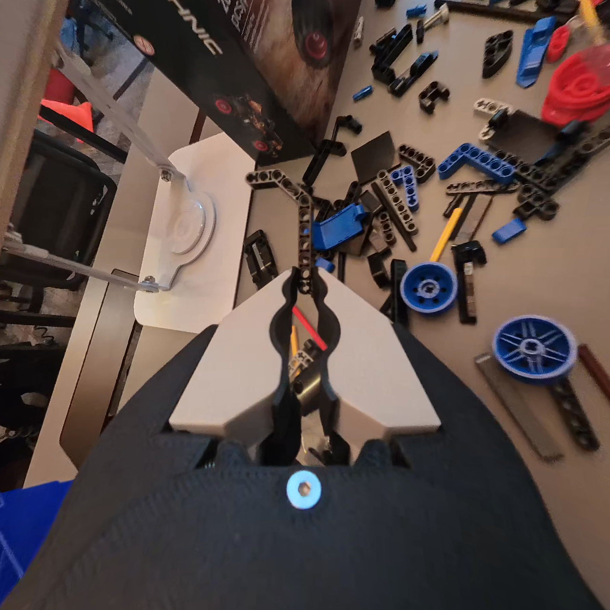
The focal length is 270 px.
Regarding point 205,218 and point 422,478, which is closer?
point 422,478

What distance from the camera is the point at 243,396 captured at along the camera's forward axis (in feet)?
0.23

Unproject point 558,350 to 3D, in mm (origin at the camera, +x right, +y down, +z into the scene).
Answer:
(118, 20, 128)

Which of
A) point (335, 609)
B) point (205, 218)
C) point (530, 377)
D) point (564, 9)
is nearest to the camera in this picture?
point (335, 609)

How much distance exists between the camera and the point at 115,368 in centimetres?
34.4

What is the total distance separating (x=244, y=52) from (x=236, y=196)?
0.13 meters

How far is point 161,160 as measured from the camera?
29.9 centimetres

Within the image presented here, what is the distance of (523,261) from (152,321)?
0.34 meters

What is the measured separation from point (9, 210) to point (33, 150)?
3.727 ft

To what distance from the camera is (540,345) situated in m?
0.13

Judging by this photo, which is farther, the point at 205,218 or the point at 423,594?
the point at 205,218

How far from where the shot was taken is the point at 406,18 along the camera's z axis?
8.44 inches

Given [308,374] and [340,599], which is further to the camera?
[308,374]

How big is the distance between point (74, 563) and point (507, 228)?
204mm

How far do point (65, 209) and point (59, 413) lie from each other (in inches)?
38.02

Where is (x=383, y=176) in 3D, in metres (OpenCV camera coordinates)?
(0.058, -0.096, 0.201)

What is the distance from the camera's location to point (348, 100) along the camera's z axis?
0.758 feet

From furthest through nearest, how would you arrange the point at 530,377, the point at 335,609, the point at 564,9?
the point at 564,9 > the point at 530,377 > the point at 335,609

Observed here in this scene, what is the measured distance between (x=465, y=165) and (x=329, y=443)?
204 mm

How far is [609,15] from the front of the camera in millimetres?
145

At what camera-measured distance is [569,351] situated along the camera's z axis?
12.2cm

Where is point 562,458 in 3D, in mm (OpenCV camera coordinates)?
(125, 74, 135)

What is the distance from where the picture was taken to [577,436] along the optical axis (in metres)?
0.13
